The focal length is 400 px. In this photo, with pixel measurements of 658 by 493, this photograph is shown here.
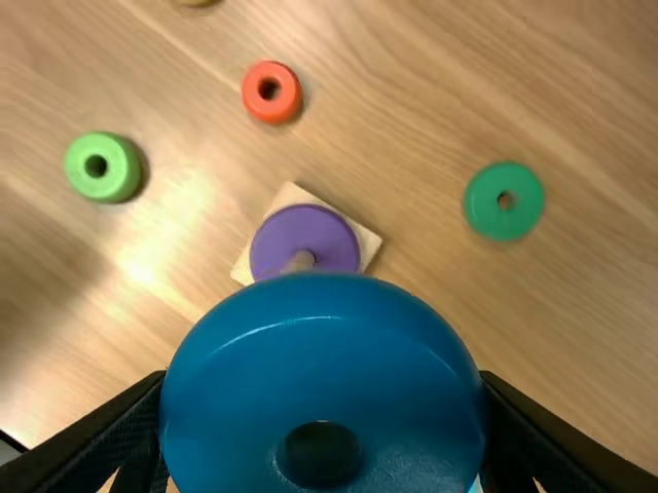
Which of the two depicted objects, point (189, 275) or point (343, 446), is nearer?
point (343, 446)

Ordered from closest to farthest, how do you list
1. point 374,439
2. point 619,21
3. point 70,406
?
point 374,439 < point 619,21 < point 70,406

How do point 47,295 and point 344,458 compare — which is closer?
point 344,458

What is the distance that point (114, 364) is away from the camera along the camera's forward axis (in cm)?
32.5

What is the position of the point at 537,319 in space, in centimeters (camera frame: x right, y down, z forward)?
(17.2, 5.7, 31.7)

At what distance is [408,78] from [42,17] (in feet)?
0.924

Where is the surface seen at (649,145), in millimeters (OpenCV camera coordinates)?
(250, -79, 302)

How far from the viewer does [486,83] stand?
0.300 metres

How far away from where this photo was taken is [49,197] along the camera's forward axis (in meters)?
0.313

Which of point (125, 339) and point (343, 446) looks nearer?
point (343, 446)

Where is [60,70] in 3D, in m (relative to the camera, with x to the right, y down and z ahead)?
(-0.202, -0.137, 0.304)

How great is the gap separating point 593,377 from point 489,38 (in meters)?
0.281

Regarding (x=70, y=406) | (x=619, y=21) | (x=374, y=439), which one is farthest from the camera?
(x=70, y=406)

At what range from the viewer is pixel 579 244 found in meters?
0.311

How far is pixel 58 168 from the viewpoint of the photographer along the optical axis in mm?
311

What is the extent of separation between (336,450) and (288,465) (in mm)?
10

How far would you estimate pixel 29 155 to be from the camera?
1.018 ft

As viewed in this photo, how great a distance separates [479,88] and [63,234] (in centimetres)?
34.5

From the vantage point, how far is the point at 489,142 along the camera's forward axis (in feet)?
0.998

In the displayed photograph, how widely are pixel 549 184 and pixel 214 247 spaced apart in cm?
26.6

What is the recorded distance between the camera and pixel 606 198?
0.307 meters

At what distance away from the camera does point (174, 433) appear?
76 mm

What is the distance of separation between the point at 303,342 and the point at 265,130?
262mm
